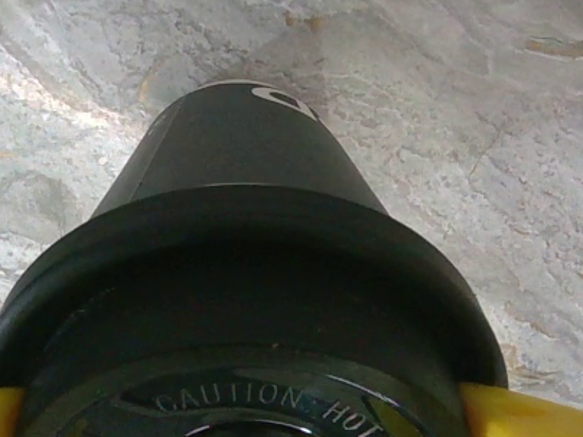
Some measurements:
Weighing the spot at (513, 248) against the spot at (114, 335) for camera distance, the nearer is the spot at (114, 335).
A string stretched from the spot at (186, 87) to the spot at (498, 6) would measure 96 mm.
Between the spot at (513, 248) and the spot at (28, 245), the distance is 178 mm.
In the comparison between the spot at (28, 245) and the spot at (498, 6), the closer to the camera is the spot at (498, 6).
